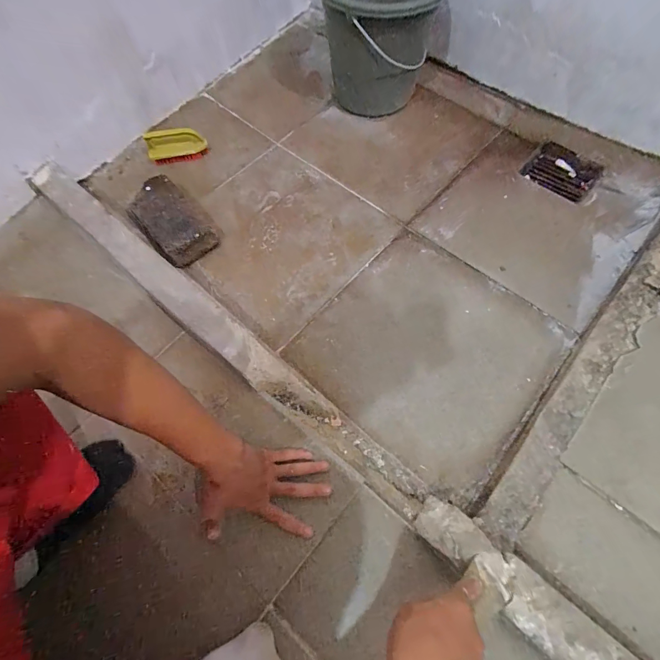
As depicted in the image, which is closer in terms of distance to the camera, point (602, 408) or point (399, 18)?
point (602, 408)

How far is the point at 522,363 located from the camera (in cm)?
62.8

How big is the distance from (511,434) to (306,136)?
2.576ft

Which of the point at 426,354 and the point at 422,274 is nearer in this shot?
the point at 426,354

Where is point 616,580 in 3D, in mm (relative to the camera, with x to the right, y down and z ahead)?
(363, 318, 450)

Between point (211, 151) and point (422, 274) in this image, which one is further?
point (211, 151)

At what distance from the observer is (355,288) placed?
699 millimetres

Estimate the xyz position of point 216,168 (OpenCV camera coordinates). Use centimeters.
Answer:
(-26.3, -37.3, 81.9)

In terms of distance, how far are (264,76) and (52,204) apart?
1.905ft

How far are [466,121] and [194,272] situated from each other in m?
0.740

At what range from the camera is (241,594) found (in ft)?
1.516

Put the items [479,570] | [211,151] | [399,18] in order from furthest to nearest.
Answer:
[211,151], [399,18], [479,570]

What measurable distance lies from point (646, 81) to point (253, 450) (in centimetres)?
105.4

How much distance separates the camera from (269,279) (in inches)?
27.68

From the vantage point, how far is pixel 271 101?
883 mm

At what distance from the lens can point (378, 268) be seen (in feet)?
2.357

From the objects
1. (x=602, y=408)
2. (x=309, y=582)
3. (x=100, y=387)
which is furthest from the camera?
(x=602, y=408)

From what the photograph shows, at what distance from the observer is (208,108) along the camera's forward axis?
0.908m

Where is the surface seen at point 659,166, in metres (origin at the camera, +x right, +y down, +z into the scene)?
(0.713, -0.354, 0.767)

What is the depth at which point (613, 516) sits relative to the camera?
47.7cm

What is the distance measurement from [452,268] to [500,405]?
279 mm

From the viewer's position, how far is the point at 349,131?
849mm

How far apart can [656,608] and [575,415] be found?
0.239m
